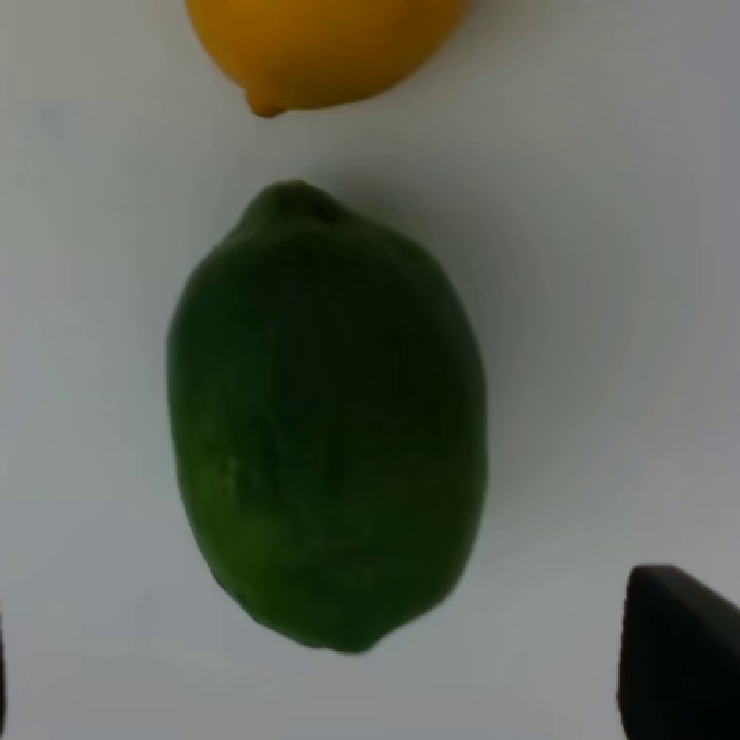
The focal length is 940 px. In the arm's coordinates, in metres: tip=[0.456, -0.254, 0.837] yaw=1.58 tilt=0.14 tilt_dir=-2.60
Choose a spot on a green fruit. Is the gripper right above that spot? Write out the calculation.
Green fruit: pixel (329, 402)
Going straight down, the gripper lands at: (322, 485)
Offset right in the picture: about 0.001 m
Offset up in the picture: about 0.014 m
Picture right, in the arm's axes = (cos(yaw), sin(yaw)) = (cos(1.58), sin(1.58)) = (-0.009, 1.000)
Picture up, in the arm's axes = (-sin(yaw), cos(yaw)) = (-1.000, -0.009)
Move = offset right * picture right + offset up * picture up = 0.001 * (-0.009, 1.000) + 0.014 * (-1.000, -0.009) = (-0.014, 0.001) m
Goal = tip + move = (0.456, -0.254) + (-0.014, 0.001) = (0.442, -0.253) m
Distance to move = sqrt((-0.014)^2 + 0.001^2) = 0.014 m
Lined up (within 0.02 m)? 0.014 < 0.02, so yes
